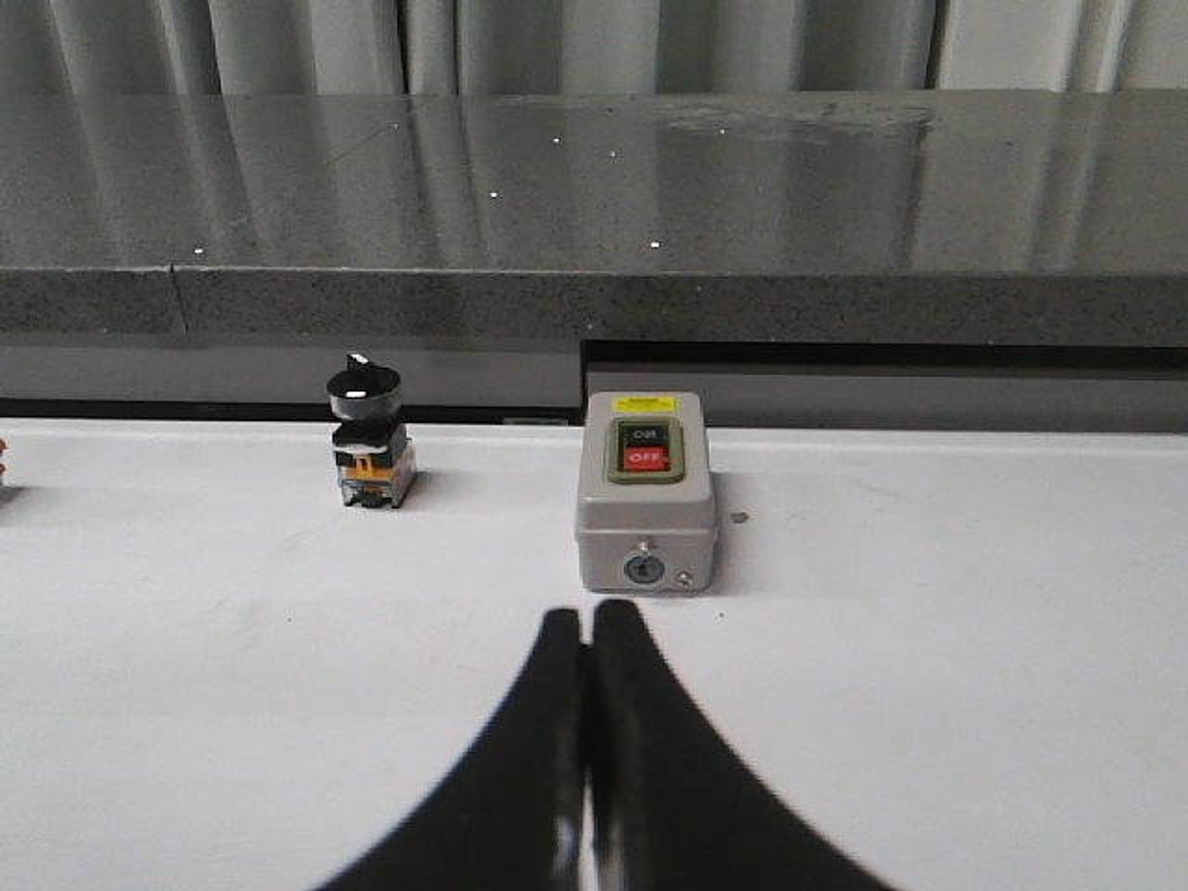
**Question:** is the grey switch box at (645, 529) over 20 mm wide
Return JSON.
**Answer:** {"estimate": true}

